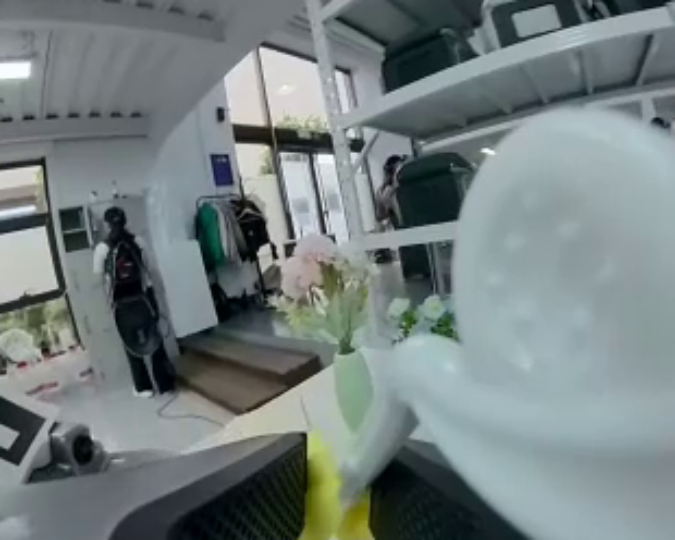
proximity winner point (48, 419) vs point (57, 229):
Point (48, 419)
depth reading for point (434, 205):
109.8 centimetres
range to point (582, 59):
70.2 centimetres
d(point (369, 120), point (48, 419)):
109.7 centimetres
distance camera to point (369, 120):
103.5 centimetres
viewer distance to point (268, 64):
496.6 centimetres
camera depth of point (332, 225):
567.1 centimetres
